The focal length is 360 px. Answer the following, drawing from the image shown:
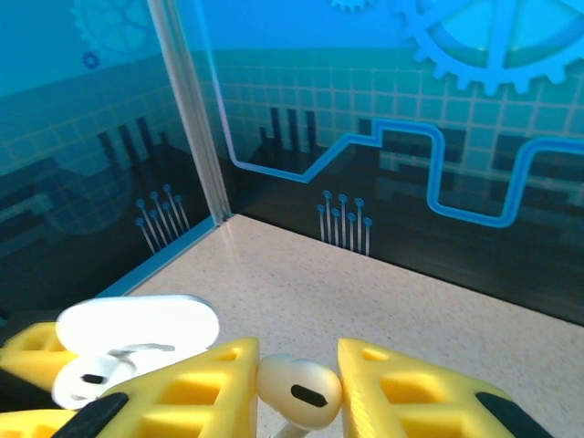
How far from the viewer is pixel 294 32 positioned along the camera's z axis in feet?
1.970

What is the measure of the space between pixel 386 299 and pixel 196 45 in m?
0.642

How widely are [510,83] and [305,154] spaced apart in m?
0.372

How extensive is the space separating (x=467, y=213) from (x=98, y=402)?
0.608m

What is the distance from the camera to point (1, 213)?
59.5 cm

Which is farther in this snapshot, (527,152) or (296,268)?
(296,268)

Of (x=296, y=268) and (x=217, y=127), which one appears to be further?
(x=217, y=127)

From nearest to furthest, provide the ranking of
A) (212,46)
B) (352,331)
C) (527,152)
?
(527,152) < (352,331) < (212,46)

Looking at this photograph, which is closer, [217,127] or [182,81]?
[182,81]

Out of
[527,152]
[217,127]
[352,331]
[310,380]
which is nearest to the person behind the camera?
[310,380]

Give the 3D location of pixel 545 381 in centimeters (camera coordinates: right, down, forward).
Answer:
(35.1, 22.2, 49.3)

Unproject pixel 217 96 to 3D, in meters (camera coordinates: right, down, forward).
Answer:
(-0.167, -0.280, 0.789)

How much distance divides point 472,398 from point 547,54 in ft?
1.652

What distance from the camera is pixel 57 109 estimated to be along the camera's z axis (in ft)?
2.044

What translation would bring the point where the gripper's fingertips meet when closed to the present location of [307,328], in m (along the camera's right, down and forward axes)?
(0.022, 0.149, 0.524)

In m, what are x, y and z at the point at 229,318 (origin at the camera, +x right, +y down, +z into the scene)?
(-0.117, 0.177, 0.656)

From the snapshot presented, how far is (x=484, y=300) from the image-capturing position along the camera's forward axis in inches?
24.43

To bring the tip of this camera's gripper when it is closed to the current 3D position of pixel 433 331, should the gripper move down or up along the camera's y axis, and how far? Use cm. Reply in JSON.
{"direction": "down", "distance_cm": 14.4}

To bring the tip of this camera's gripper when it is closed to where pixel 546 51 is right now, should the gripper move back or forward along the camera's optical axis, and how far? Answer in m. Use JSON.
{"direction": "forward", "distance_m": 0.325}

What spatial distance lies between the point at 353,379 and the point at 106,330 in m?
0.109

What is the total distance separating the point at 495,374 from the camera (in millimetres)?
510

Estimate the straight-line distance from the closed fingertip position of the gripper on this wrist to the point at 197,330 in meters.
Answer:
0.062

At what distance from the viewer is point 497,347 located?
0.545 metres

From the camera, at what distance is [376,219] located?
696 millimetres

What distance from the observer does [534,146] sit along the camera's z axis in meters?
0.474

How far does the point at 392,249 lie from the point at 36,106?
27.15 inches

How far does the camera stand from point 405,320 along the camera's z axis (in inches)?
23.93
